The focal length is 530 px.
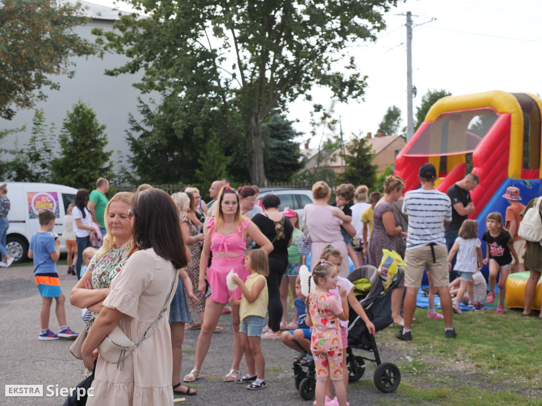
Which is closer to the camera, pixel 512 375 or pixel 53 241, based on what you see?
pixel 512 375

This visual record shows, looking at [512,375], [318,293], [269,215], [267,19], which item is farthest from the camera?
[267,19]

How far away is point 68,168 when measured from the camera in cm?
1892

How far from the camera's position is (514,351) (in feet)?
19.8

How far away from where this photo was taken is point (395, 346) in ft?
21.2

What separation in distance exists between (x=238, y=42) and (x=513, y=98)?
1312 cm

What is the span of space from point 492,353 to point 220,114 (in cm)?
2001

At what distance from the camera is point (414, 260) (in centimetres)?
679

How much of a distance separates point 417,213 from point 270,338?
2.51 m

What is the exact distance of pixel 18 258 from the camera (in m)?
14.1

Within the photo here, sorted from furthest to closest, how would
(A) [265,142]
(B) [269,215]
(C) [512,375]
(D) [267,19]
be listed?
(A) [265,142], (D) [267,19], (B) [269,215], (C) [512,375]

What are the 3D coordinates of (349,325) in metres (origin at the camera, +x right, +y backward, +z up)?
(0.73, -4.96, -1.14)

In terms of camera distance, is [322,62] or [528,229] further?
[322,62]

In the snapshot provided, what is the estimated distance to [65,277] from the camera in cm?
1212

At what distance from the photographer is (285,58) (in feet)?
74.8

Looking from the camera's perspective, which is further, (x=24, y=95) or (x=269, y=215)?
(x=24, y=95)

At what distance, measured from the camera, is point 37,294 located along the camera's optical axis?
1009 centimetres

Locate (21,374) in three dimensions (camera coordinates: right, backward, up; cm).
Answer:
(-256, -546, -177)

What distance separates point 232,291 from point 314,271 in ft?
3.61

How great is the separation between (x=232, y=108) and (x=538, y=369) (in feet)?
69.7

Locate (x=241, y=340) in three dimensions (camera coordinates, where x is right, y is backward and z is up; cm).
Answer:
(-29, -522, -136)

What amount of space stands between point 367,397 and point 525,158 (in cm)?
753

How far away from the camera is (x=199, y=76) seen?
21.6 m
